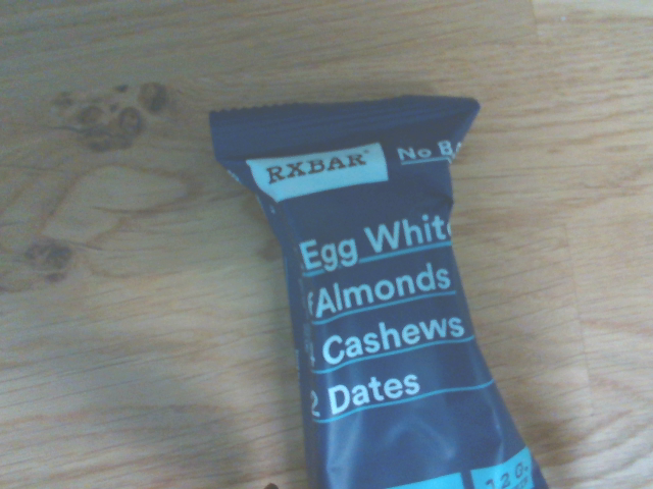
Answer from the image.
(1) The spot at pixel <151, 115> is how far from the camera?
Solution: 164 millimeters
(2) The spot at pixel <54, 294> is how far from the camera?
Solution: 160 millimeters
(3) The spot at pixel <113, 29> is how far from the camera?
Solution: 165 millimeters
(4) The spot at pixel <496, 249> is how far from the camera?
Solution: 165 millimeters
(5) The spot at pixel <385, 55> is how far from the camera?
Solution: 168 millimeters
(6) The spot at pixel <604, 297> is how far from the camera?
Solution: 165 millimeters
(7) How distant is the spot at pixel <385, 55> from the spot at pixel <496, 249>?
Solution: 60 millimeters
